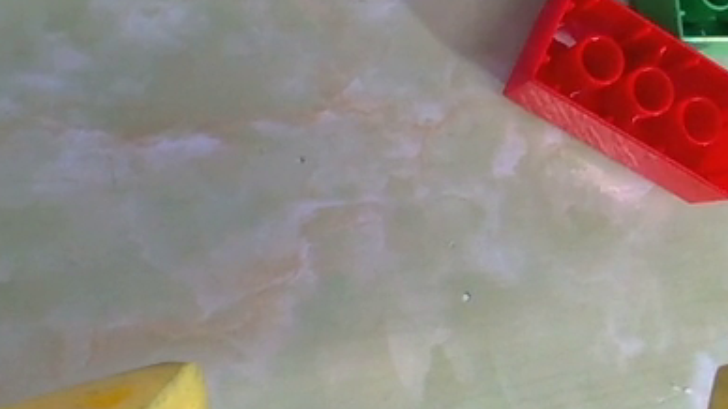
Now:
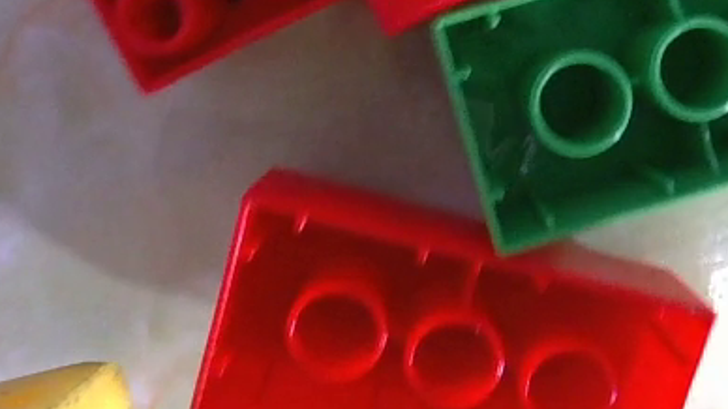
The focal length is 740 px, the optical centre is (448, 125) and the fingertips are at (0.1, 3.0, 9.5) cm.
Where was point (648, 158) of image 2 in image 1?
out of view
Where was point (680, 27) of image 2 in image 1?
out of view
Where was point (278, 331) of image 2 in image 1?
[573, 52]
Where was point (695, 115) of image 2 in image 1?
out of view
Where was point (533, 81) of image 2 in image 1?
out of view
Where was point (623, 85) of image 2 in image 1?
out of view
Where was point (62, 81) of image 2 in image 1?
out of view
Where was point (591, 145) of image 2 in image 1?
[719, 6]
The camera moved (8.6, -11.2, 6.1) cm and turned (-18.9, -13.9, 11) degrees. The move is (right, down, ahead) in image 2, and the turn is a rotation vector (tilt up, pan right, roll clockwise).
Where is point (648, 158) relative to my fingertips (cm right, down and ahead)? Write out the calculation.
In image 1: out of view, so can't triangulate
Depth ≈ 10.7 cm
Right of the camera = (x − centre x) × depth / focal length = (648 − 448) × 10.7 / 740 = 2.9 cm
Down from the camera = (y − centre y) × depth / focal length = (158 − 125) × 10.7 / 740 = 0.5 cm
From the fingertips = (right, down, depth) − fingertips = (2.9, 0.5, 10.7) − (0.1, 3.0, 9.5) = (2.8, -2.5, 1.2) cm
Between the fingers? no
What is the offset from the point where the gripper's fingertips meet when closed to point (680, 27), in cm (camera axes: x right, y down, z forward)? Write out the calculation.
In image 1: out of view, so can't triangulate
Depth ≈ 9.3 cm
Right of the camera = (x − centre x) × depth / focal length = (680 − 448) × 9.3 / 740 = 2.9 cm
Down from the camera = (y − centre y) × depth / focal length = (27 − 125) × 9.3 / 740 = -1.2 cm
From the fingertips = (right, down, depth) − fingertips = (2.9, -1.2, 9.3) − (0.1, 3.0, 9.5) = (2.8, -4.2, -0.2) cm
Between the fingers? no
